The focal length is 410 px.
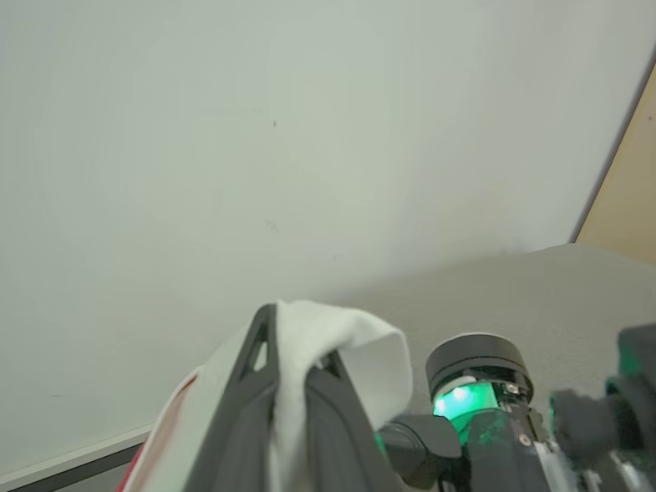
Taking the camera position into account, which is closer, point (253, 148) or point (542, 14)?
point (253, 148)

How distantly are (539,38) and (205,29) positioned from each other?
80.2 cm

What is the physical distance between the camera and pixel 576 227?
1.654 m

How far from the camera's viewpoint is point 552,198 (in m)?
1.397

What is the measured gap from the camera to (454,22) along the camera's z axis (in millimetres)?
796

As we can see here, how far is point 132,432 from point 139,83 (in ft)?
1.831

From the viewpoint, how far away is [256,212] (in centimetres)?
66.3

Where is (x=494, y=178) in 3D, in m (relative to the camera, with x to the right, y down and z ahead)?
(0.417, -0.168, 1.107)

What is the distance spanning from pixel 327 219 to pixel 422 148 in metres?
0.260

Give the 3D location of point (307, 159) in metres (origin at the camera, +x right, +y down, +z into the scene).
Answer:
(-0.035, -0.142, 0.692)

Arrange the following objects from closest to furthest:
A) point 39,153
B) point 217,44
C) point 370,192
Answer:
point 39,153, point 217,44, point 370,192

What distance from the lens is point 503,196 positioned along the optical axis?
117.3 cm

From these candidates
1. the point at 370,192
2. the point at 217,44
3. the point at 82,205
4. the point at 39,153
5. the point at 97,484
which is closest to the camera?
the point at 39,153

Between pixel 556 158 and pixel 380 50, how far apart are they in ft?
2.721

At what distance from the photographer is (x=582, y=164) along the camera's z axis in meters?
1.437

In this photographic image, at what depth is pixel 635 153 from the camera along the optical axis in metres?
1.378

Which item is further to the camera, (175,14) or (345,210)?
(345,210)

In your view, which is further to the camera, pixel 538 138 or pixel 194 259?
pixel 538 138

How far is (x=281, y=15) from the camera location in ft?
1.877

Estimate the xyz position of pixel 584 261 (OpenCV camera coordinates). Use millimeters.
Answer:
(587, 39, 1003)

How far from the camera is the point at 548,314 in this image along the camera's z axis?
2.385 ft

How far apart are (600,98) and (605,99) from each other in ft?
0.124

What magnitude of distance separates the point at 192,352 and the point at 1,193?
37.9 cm
